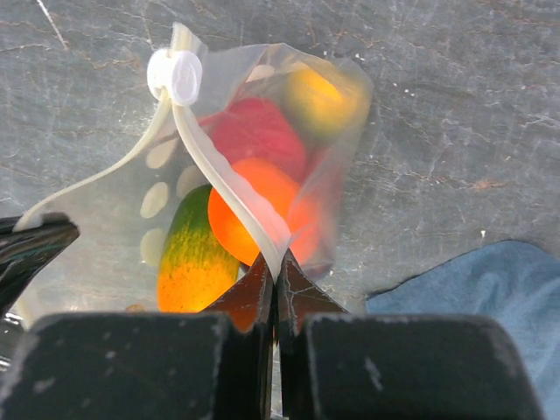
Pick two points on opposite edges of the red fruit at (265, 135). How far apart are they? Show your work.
Physical size ≈ 8.6 cm
Edges: (215, 123), (302, 145)
Size in pixels = sqrt((302 - 215)^2 + (145 - 123)^2) = 90 px
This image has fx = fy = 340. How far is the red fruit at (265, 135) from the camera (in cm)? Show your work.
Distance = focal length * physical size / size in pixels = 340 * 8.6 / 90 = 32.5 cm
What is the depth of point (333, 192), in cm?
36.3
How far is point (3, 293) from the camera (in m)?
0.156
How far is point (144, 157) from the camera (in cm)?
34.0
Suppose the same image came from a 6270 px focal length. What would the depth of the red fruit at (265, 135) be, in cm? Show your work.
Distance = focal length * physical size / size in pixels = 6270 * 8.6 / 90 = 599.1 cm
